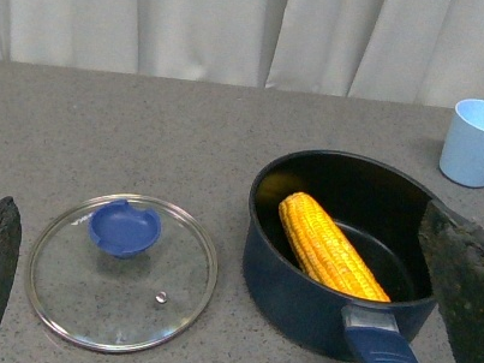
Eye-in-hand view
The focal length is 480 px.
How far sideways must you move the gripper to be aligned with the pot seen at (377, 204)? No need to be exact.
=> right: 18 cm
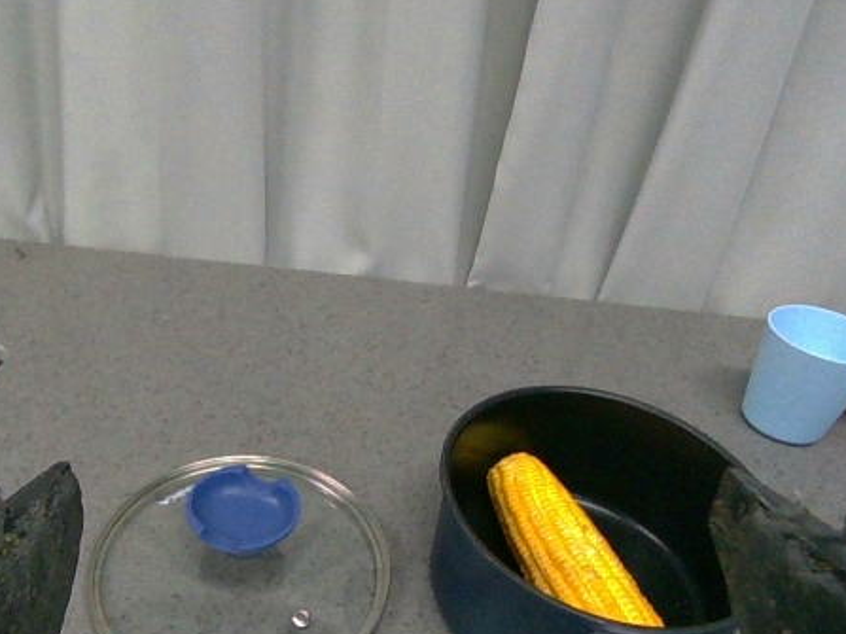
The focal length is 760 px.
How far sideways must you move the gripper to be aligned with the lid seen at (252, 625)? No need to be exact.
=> left: 5 cm
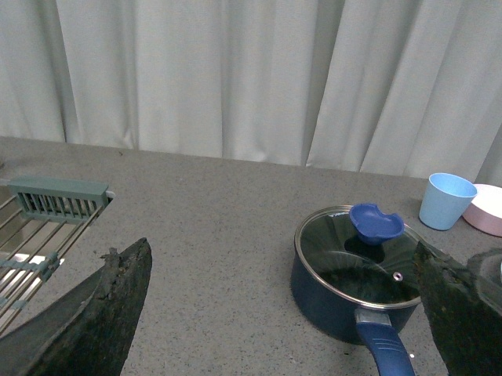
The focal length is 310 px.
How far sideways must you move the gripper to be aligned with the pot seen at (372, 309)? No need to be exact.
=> right: 11 cm
